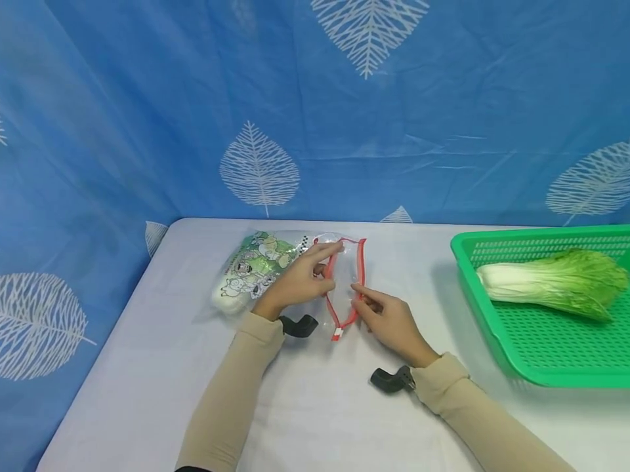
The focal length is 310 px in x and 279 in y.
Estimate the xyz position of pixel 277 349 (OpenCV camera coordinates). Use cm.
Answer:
(-5.8, 19.3, 46.6)

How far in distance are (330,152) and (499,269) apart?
0.36m

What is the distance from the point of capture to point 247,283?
0.54 metres

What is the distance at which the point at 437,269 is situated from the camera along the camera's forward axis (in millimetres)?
647

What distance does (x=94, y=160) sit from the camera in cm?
48.7

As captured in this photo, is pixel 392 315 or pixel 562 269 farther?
pixel 562 269

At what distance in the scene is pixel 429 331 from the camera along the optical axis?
55.7 centimetres

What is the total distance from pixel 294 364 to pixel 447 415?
0.22 m

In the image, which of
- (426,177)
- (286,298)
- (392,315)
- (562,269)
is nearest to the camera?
(286,298)

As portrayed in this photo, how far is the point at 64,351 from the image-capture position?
1.373 feet

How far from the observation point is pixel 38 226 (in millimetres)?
399

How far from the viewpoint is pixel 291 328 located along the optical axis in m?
0.47

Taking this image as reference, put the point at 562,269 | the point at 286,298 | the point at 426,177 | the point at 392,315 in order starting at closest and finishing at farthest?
the point at 286,298 → the point at 392,315 → the point at 562,269 → the point at 426,177

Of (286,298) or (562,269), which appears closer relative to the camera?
(286,298)

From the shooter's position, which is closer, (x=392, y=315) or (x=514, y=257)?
(x=392, y=315)

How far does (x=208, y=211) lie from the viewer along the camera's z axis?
722mm

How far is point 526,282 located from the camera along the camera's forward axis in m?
0.54

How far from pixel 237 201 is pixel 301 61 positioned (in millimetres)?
351

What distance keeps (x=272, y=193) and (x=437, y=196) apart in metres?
0.34

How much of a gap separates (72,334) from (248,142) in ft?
1.55

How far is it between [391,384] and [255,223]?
0.44m

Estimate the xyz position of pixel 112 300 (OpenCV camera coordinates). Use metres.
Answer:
(-0.394, 0.140, 0.552)

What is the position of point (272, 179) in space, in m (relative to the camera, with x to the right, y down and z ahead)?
(-0.091, -0.132, 0.645)
